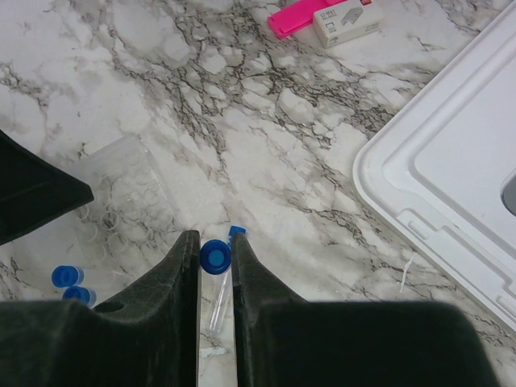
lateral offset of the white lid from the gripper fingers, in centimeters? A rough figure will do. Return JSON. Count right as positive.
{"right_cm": 16}
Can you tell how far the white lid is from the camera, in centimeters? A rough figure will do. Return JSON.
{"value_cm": 26}
